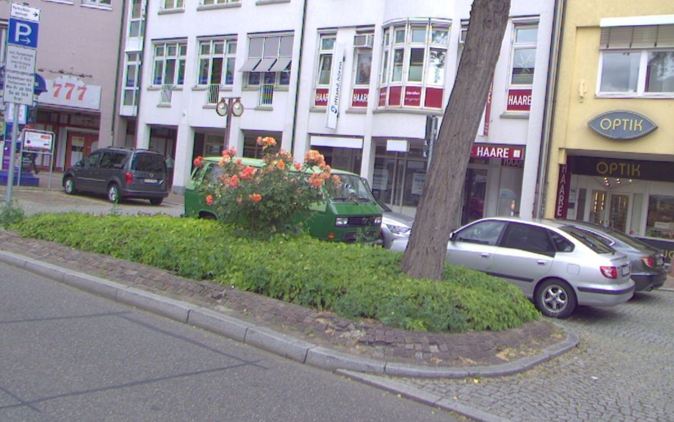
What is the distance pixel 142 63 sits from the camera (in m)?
32.4

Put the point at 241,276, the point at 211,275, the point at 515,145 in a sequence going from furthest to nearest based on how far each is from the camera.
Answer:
1. the point at 515,145
2. the point at 211,275
3. the point at 241,276

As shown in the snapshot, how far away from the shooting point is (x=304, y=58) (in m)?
23.6

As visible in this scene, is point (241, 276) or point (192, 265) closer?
point (241, 276)

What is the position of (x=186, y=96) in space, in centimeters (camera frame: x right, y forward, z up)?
(-661, 2806, 493)

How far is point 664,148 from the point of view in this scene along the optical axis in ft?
49.6

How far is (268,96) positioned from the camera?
24812 millimetres

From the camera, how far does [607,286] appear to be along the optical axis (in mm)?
8489

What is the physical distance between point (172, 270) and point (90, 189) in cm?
1590

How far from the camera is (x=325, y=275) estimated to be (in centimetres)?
685

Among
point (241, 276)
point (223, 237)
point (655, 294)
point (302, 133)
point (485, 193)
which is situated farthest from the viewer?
point (302, 133)

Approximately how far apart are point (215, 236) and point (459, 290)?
3708 millimetres

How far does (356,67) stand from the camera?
22176mm

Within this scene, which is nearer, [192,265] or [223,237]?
[192,265]

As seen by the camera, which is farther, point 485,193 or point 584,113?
point 485,193

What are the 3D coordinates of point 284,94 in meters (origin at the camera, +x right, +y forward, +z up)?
(-2.03, 24.32, 4.45)

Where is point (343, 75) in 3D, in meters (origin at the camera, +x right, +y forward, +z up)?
(0.30, 22.38, 4.85)

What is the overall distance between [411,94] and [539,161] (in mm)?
5045

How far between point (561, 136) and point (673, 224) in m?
4.82

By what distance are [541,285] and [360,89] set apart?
14063 mm

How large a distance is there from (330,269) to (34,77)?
6893 millimetres

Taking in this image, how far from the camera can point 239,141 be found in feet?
84.9

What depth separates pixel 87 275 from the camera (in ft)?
26.1
